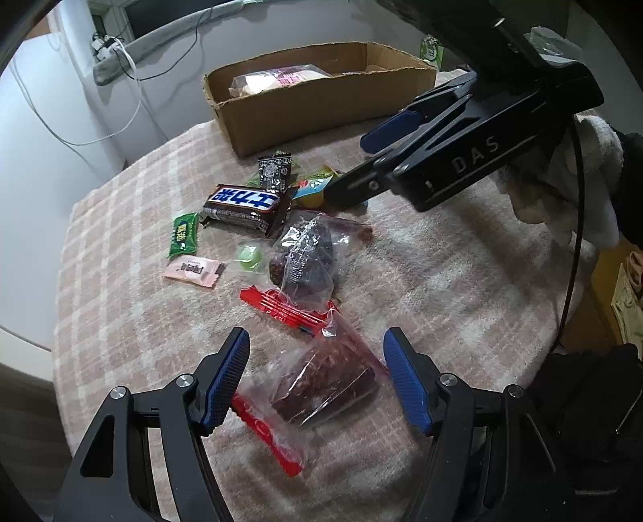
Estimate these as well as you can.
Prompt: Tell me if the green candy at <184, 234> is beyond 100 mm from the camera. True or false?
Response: true

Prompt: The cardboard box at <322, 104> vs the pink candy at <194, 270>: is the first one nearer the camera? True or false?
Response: false

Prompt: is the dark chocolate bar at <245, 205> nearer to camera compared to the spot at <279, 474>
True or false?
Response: false

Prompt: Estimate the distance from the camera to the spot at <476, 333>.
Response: 123 mm

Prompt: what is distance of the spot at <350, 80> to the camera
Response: 179 mm

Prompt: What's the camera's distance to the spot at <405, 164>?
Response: 83 mm

